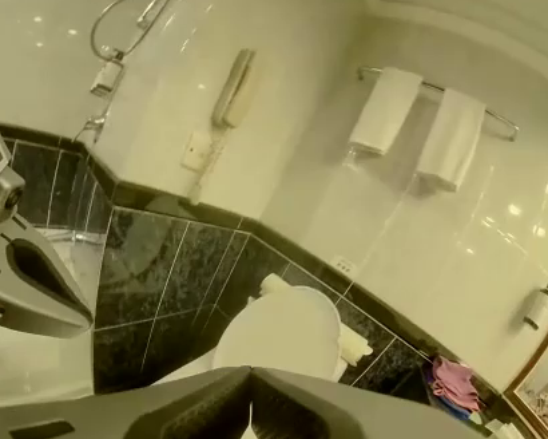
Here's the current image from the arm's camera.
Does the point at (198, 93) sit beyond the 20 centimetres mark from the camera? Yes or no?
yes
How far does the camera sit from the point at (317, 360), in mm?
Somewhere near 456 millimetres.
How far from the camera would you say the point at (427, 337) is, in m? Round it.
Estimated at 0.50 metres.
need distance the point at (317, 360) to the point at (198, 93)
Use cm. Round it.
Approximately 75 centimetres.
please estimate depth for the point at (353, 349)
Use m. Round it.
Depth: 0.53 metres.
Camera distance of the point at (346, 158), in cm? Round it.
I'd say 75 centimetres.
